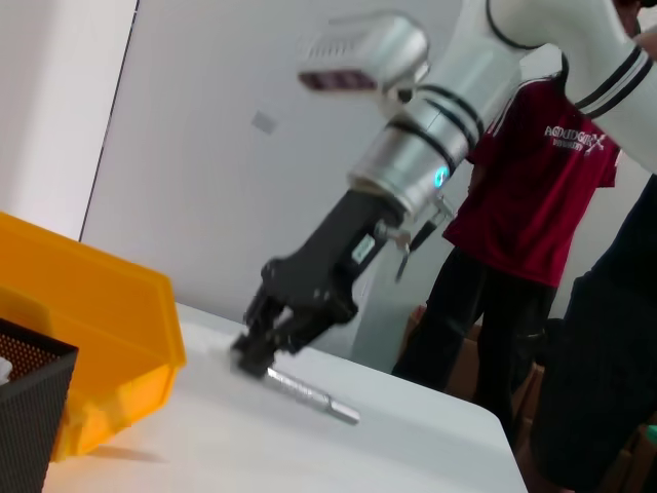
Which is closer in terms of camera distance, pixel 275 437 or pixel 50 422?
pixel 50 422

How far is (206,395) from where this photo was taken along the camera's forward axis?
58.9cm

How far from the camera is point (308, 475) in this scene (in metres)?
0.51

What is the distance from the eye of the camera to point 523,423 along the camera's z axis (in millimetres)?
2483

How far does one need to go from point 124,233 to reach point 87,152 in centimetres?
11.8

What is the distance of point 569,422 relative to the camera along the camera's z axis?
4.564 ft

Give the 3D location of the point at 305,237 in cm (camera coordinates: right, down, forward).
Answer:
(-2.2, -1.6, 83.4)

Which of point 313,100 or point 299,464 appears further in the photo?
point 313,100

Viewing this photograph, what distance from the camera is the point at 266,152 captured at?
0.82m

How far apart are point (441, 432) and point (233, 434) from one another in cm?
25.3

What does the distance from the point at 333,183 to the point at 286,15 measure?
0.715 ft

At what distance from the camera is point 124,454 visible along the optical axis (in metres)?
0.46

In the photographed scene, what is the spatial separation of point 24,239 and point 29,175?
0.22 metres

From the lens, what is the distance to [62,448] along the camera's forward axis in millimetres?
380

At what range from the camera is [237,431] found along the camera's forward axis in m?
0.54

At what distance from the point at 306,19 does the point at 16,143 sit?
37.3 centimetres

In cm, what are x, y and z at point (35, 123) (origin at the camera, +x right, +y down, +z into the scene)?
(-30.9, -13.7, 68.3)

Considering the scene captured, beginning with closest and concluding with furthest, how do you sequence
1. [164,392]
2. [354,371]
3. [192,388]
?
[164,392]
[192,388]
[354,371]

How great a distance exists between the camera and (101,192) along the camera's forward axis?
850mm

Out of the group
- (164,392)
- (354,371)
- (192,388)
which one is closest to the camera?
(164,392)

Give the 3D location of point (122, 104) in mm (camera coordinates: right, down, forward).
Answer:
(-262, -192, 830)

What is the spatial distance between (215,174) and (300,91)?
156mm
